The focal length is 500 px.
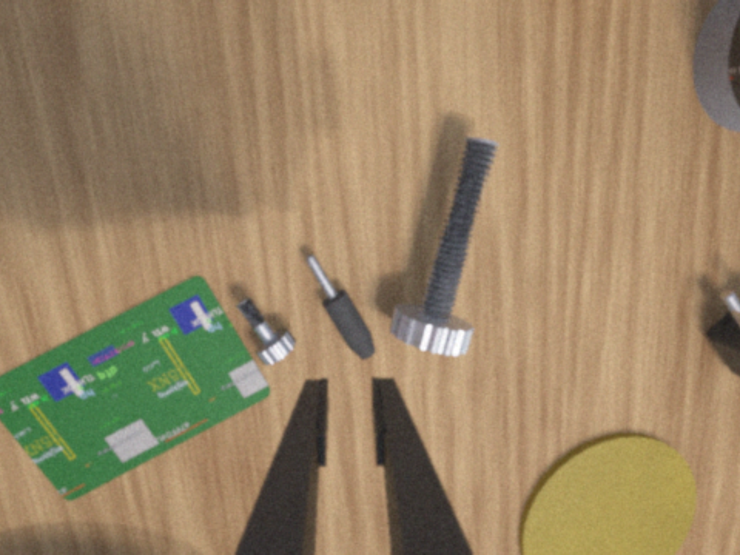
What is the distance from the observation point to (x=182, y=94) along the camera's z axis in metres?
0.159

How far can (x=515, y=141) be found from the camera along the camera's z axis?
0.188 meters

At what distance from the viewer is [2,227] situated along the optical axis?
0.156 meters

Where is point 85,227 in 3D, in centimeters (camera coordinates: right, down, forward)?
(-9.4, -1.6, 16.2)

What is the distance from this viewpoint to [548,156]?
19.3 cm

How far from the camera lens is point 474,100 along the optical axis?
0.595ft

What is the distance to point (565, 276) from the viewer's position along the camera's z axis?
0.207 m

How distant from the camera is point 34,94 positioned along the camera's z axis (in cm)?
15.0

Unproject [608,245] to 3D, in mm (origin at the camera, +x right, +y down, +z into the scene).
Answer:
(96, -13, 208)

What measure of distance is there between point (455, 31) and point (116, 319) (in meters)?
0.153

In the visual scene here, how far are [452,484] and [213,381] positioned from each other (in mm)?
112

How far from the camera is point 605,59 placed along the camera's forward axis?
0.619 feet

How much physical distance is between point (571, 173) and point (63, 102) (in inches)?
7.01

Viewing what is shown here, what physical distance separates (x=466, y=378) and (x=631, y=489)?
0.333 feet

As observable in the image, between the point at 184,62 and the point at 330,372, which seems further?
the point at 330,372

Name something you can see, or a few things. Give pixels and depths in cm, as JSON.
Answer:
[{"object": "card", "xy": [128, 389], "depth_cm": 17.7}, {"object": "plug", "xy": [343, 313], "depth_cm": 17.8}, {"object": "coaster", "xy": [611, 500], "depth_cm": 23.6}, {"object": "bolt", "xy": [270, 338], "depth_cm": 17.5}]

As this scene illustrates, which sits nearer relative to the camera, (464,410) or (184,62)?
(184,62)
